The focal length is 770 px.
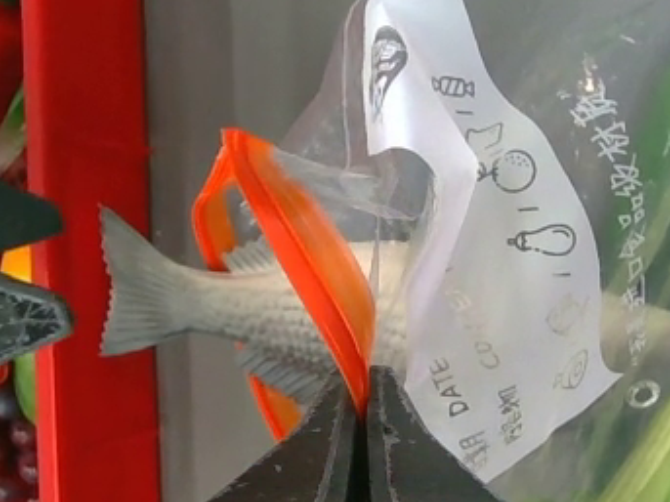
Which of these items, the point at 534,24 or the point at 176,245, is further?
the point at 176,245

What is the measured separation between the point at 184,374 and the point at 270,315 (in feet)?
0.54

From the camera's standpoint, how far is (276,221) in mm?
150

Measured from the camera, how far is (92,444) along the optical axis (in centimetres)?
36.0

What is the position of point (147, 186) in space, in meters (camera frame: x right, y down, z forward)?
(-0.098, -0.034, 0.412)

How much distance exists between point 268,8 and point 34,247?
15.4cm

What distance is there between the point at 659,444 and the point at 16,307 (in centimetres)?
19.2

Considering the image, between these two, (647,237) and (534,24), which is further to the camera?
(534,24)

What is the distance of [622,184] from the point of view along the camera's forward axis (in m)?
0.25

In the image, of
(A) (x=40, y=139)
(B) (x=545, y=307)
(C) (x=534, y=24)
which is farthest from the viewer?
(A) (x=40, y=139)

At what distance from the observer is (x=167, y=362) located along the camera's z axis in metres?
0.41

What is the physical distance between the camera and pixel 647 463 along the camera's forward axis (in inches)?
8.87

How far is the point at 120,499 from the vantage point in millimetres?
376

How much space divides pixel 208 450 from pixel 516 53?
0.804 feet

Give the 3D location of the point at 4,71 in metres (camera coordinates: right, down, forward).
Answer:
(-0.167, -0.091, 0.400)

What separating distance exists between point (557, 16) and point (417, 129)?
5.39 inches

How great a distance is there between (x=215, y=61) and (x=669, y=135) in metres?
0.23

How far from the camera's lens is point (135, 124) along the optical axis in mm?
404

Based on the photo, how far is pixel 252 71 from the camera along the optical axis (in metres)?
0.38

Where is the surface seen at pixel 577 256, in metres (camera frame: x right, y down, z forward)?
(0.067, 0.002, 0.207)

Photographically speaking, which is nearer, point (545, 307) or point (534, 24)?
point (545, 307)

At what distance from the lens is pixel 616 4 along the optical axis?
0.28 m

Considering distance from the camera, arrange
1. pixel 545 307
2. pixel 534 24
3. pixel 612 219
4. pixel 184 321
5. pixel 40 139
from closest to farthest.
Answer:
pixel 545 307 < pixel 612 219 < pixel 184 321 < pixel 534 24 < pixel 40 139
